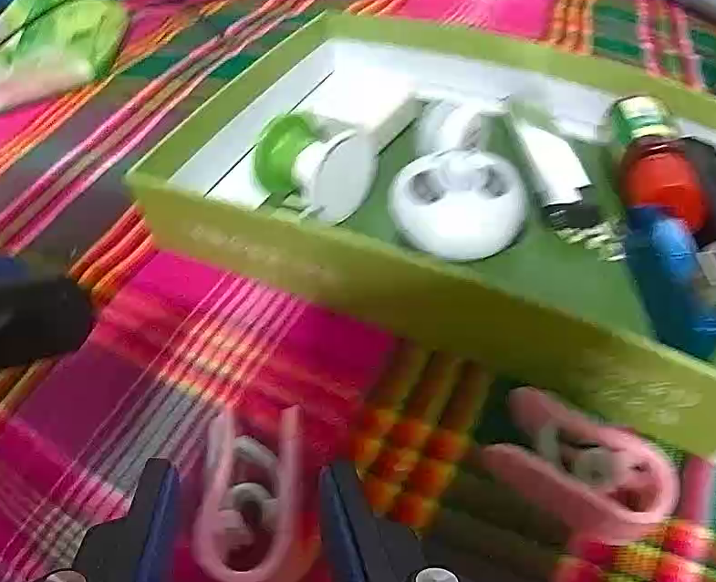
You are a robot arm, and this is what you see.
- Which of the point at (109,570) or the point at (408,477) is the shorter distance from the camera?
- The point at (109,570).
- Please tell me the depth of the point at (323,292) as seen from the camera. (in m) No need to be exact.
- ~0.17 m.
- Out of the point at (165,327) and the point at (181,455), which one is the farther away?
- The point at (165,327).
- If you stretched a string from the point at (109,570) straight to the point at (254,365), how long would it be, in m? No need to be exact.
- ~0.09 m.
- From this vantage point, how far off is the point at (663,337), in m? No need to be exact.
- ~0.16 m.
- what is distance of the point at (254,365) to the camera
(in m) No need to be exact.
- ~0.16 m.
